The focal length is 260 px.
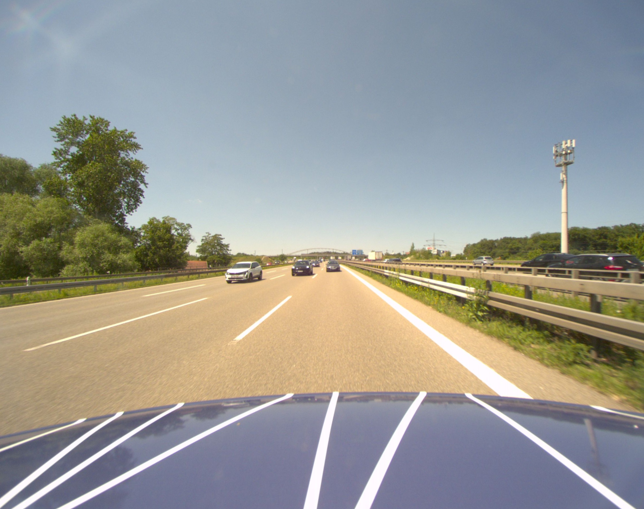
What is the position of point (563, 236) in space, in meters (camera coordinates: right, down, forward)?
(68.71, -5.11, 69.76)

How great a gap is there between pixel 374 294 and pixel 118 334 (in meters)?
8.93

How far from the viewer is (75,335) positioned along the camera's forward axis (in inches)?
264

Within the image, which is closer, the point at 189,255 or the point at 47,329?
the point at 47,329

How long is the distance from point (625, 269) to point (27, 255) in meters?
56.1

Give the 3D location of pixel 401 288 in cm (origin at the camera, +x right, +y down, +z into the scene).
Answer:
(406, 175, 1280)

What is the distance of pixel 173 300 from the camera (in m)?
12.2

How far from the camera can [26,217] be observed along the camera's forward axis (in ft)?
123

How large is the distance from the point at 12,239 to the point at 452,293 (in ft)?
169

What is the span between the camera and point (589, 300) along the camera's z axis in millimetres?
3366

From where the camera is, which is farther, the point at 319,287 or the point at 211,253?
the point at 211,253

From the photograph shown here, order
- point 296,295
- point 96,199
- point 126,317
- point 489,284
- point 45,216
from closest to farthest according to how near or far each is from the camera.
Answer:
point 489,284, point 126,317, point 296,295, point 45,216, point 96,199

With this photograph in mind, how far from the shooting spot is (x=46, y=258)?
118 feet

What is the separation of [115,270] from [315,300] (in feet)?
134

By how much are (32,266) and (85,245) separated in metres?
6.15

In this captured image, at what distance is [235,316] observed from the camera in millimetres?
8253

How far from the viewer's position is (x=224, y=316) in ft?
27.3

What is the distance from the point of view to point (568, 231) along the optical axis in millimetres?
69126

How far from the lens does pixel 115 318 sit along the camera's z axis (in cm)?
858

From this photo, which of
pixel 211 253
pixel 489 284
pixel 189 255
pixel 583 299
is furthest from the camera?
pixel 211 253

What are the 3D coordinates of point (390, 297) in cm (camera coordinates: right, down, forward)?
(291, 182, 1068)

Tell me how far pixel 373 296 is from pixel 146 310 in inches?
348

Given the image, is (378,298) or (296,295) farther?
(296,295)
